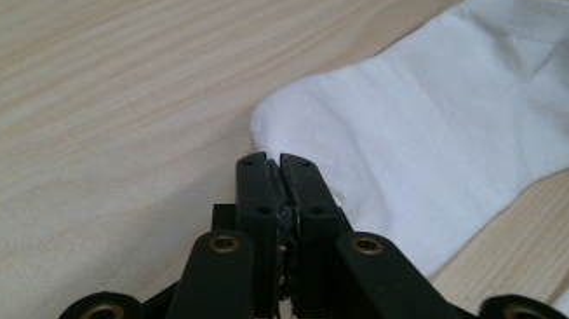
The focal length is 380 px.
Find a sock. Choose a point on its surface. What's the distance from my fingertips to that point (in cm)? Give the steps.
Where the fingertips would meet: pixel (274, 192), depth ≈ 11.4 cm
Sock: pixel (437, 124), depth ≈ 15.9 cm
Ahead = object depth - fingertip depth = 15.9 - 11.4 = 4.5 cm
Right of the fingertips ≈ 7.3 cm
Down from the fingertips ≈ -2.6 cm
Total distance = √(ahead² + right² + down²) = √(4.5² + 7.3² + (-2.6)²) = 9.0 cm
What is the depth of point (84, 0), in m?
0.159
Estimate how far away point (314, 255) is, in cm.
7.6
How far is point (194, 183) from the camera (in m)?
0.131
